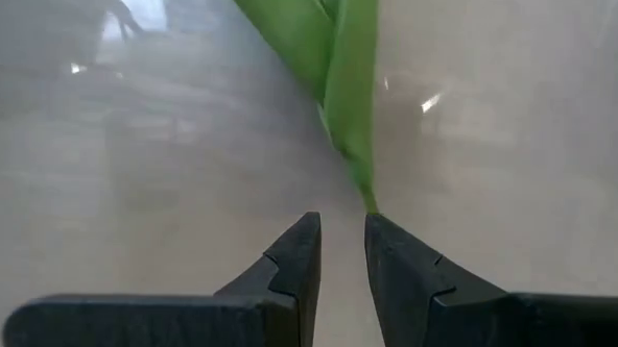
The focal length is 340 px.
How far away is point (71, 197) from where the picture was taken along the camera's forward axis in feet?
0.349

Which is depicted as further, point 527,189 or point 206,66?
point 527,189

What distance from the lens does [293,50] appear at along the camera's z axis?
9.6 cm

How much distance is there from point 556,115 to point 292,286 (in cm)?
11.7

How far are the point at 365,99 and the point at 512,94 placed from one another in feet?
0.177

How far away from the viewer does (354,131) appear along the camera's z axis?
10.5cm

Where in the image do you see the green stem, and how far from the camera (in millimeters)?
(343, 96), 100 millimeters

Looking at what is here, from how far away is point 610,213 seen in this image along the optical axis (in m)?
0.139

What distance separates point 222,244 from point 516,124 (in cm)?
11.3

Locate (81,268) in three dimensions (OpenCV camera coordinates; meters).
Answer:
(-0.077, 0.032, 0.115)

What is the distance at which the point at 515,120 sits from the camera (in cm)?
11.8

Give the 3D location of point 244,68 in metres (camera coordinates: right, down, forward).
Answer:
(-0.019, -0.031, 0.100)

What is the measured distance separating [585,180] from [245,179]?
13.2 cm

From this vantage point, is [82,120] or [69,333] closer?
[69,333]

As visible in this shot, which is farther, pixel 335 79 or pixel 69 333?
pixel 335 79

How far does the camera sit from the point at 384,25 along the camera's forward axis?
0.101 metres

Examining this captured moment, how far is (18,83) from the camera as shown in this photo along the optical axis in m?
0.093

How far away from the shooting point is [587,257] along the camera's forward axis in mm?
146
